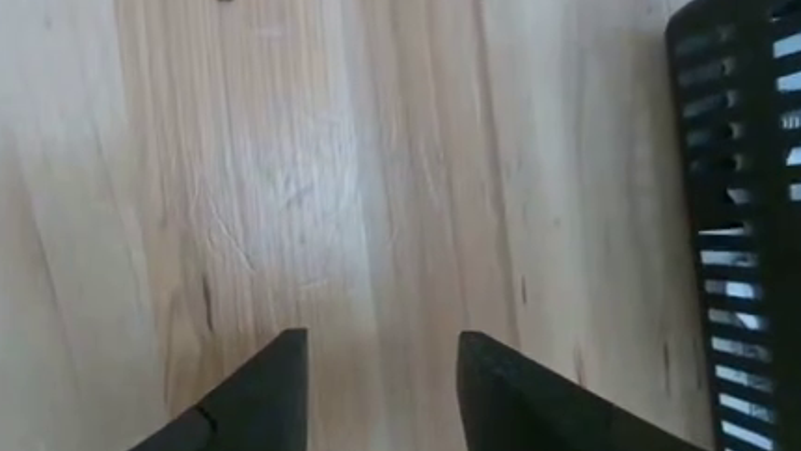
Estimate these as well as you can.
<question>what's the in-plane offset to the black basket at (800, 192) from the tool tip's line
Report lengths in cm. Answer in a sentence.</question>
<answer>The sideways and vertical offset from the gripper's axis to the black basket at (800, 192) is 7.4 cm right and 2.8 cm up.</answer>
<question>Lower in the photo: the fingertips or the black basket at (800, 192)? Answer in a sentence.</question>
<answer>The fingertips are lower in the photo.</answer>
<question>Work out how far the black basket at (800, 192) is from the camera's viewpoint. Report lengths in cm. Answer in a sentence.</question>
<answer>Along the camera's viewing axis, the black basket at (800, 192) is 10.7 cm out.</answer>
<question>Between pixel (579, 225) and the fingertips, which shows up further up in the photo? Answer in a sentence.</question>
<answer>In the photo, pixel (579, 225) appears further up.</answer>
